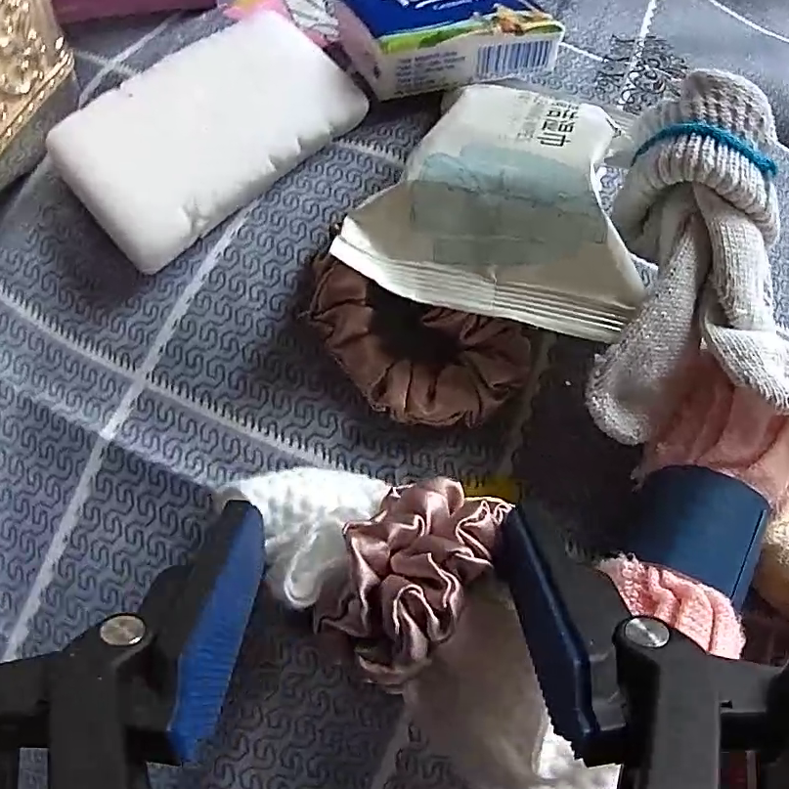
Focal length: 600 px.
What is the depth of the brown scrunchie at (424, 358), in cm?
16.8
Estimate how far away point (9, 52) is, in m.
0.143
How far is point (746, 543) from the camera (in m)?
0.121
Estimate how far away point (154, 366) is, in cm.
16.4
